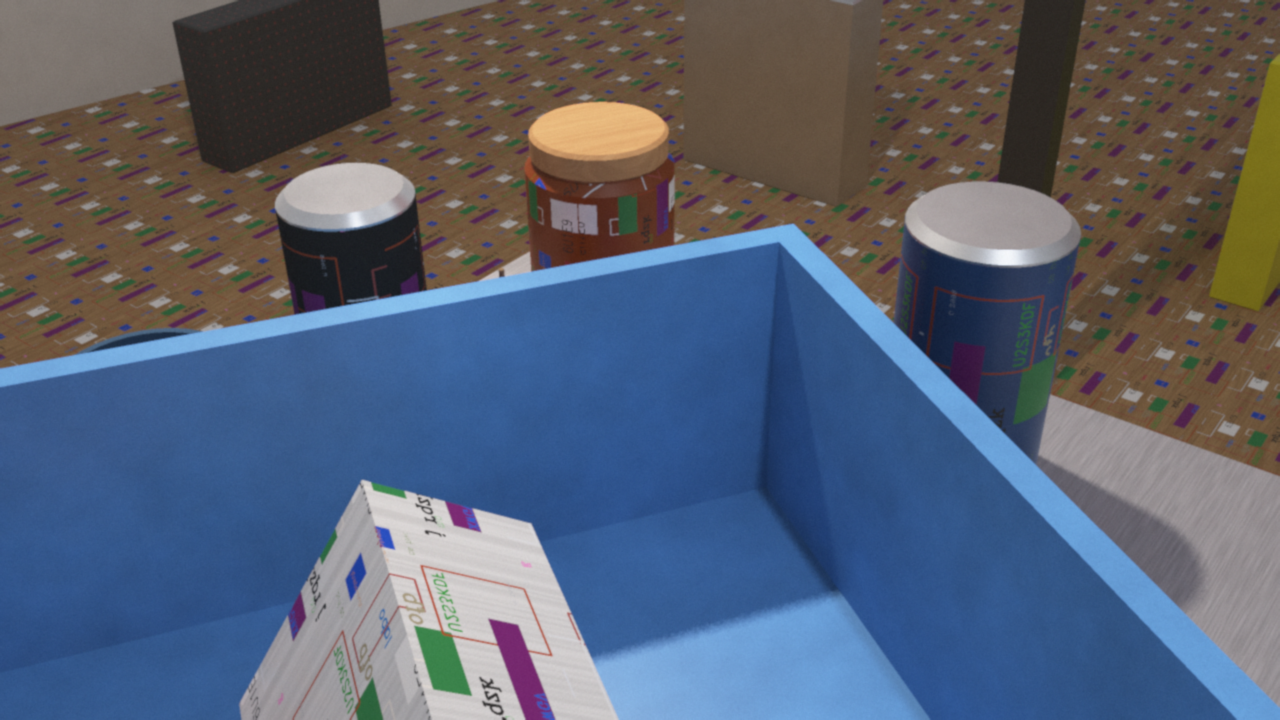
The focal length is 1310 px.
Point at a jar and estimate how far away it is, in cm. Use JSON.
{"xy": [598, 184], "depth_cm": 62.7}
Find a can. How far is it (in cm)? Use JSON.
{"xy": [990, 296], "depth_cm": 48.5}
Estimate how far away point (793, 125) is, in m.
2.75
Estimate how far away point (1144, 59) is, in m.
3.48
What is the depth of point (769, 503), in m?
0.54
